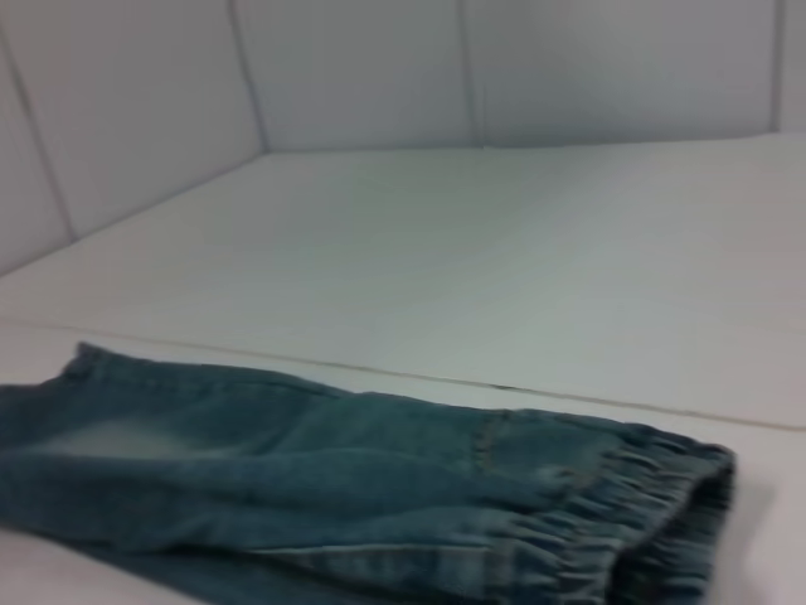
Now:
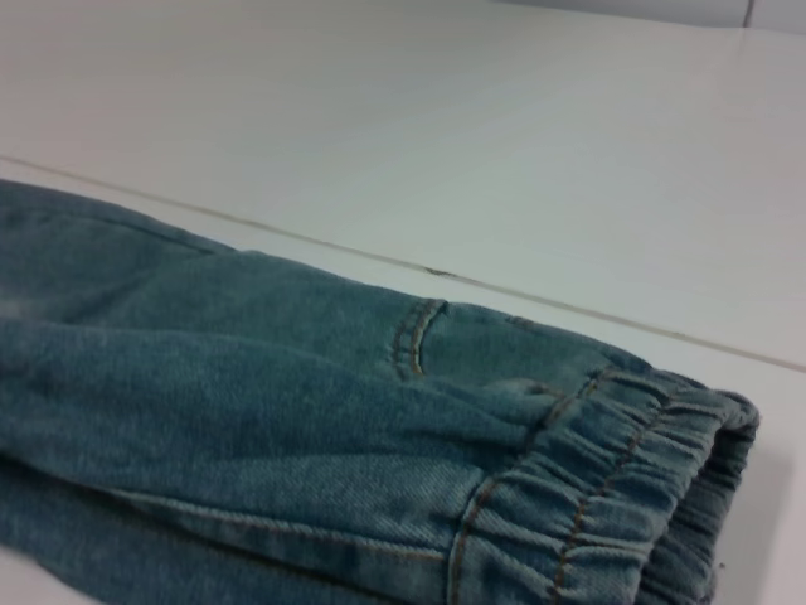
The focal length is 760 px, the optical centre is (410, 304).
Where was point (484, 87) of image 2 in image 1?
[536, 227]
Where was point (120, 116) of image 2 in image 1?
[260, 299]
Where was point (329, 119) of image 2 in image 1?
[414, 275]
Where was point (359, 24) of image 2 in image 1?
[432, 187]
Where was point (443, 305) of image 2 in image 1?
[505, 413]
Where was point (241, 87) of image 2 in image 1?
[345, 260]
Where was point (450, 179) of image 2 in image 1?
[511, 311]
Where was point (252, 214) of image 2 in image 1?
[365, 362]
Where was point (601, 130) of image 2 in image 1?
[633, 250]
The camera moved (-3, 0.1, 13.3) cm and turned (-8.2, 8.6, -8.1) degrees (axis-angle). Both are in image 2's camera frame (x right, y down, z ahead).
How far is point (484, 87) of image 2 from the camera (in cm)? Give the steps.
Match in image 1: (536, 227)
Lens distortion: small
Without the rotation = (536, 227) rotated by (8.2, -8.6, 8.1) degrees = (440, 128)
Shift in x = 440 - 484 = -44 px
Pixels from centre = 440 - 410 = 30 px
Depth = (focal length × move right - pixels from centre × move ahead) / shift = (760 × (-3) - 30 × 13.3) / (-44) = (-2280 - 399) / (-44) = -2679 / (-44) = 60.9 cm
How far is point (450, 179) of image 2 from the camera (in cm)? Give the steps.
Match in image 1: (511, 311)
Lens distortion: small
Without the rotation = (511, 311) rotated by (8.2, -8.6, 8.1) degrees = (403, 208)
Shift in x = 403 - 450 = -47 px
Pixels from centre = 403 - 410 = -7 px
Depth = (focal length × move right - pixels from centre × move ahead) / shift = (760 × (-3) - (-7) × 13.3) / (-47) = (-2280 - (-93.1)) / (-47) = -2186.9 / (-47) = 46.5 cm
